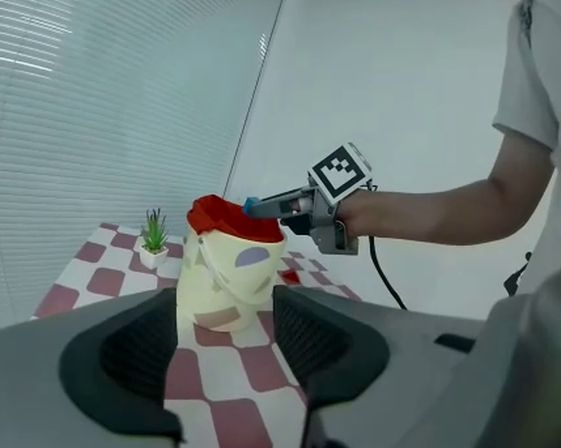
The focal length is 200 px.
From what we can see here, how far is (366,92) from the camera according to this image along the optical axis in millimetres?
769

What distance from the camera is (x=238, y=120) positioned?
817 mm

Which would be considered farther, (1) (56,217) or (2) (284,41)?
(2) (284,41)

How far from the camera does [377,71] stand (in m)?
0.725

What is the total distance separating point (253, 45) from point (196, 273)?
3.236ft

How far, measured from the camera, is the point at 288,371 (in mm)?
304

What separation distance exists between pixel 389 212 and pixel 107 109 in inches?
28.34

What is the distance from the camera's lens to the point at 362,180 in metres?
0.264

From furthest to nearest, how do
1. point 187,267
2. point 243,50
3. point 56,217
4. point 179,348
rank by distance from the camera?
1. point 243,50
2. point 56,217
3. point 187,267
4. point 179,348

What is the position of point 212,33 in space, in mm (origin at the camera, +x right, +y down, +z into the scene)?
(-215, -726, 511)

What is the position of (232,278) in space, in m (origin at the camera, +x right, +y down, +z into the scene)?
(-0.070, 0.085, 0.292)

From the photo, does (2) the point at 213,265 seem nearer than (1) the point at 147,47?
Yes

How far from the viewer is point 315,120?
91.1 cm

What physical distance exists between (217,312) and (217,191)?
692mm

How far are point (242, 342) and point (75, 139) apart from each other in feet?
2.157

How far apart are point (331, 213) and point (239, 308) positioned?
0.687 feet

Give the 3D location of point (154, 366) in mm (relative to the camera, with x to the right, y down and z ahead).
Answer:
(-46, 61, 62)

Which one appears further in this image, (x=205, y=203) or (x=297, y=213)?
(x=205, y=203)

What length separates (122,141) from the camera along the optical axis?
44.4 cm

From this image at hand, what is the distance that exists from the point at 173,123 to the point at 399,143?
887 millimetres

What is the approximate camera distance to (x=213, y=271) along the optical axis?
0.933 ft

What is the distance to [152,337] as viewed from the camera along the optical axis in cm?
6.1

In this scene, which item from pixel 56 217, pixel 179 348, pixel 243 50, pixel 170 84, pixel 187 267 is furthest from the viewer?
pixel 243 50
